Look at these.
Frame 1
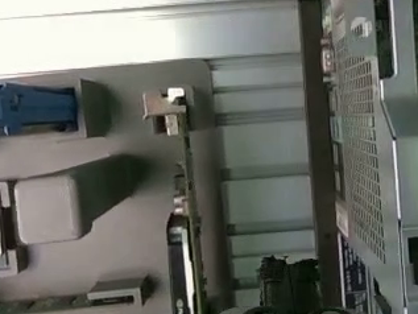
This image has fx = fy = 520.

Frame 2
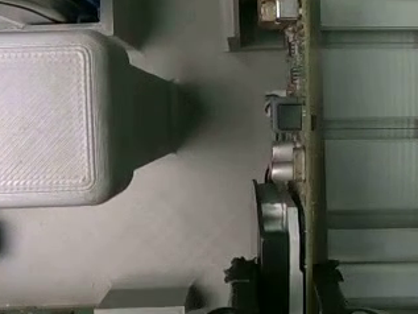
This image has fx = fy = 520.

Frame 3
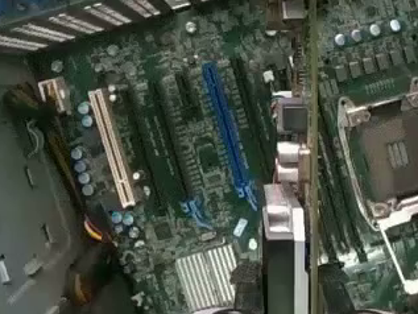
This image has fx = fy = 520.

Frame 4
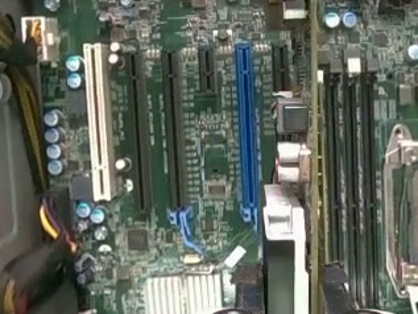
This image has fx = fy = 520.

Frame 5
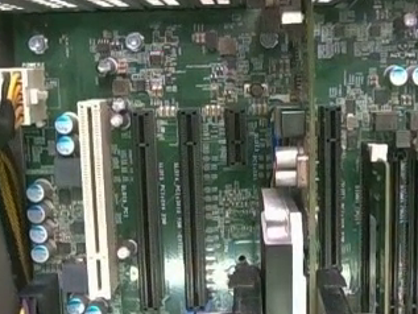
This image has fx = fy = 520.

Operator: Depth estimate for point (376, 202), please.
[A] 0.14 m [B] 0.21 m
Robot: B
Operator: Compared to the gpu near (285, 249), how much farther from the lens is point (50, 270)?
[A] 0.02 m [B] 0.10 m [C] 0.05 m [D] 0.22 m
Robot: B
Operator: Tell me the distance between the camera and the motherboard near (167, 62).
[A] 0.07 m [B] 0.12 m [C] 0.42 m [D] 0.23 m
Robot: D
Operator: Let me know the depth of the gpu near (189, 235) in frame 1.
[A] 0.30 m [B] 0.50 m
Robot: A
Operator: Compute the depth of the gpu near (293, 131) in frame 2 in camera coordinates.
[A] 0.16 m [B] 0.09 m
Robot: A
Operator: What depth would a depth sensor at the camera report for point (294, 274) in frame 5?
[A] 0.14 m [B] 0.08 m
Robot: A
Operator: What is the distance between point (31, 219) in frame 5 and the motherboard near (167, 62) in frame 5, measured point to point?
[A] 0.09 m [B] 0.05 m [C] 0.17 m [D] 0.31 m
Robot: A
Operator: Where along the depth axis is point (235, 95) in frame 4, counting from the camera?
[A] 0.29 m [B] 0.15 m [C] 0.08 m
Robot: A
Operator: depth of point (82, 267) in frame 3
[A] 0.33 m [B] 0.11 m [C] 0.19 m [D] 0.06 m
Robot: A
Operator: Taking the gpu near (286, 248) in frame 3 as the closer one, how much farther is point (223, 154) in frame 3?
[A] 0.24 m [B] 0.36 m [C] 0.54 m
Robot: A
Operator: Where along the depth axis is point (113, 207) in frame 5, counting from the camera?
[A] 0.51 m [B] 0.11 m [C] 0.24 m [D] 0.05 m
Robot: C
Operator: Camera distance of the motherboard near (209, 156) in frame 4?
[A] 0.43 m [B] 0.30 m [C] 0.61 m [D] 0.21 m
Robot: B
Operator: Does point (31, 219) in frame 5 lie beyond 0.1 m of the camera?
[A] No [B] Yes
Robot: B
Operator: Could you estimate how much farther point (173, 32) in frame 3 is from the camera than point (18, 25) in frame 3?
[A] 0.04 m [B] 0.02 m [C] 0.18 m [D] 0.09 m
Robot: D
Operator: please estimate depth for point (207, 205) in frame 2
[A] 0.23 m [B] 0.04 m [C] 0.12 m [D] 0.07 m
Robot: A
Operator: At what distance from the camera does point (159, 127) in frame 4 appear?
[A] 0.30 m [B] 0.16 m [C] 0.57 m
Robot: A
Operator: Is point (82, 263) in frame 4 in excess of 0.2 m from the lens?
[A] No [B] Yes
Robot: B
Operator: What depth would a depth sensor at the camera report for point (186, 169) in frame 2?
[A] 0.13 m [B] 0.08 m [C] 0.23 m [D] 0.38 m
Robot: C
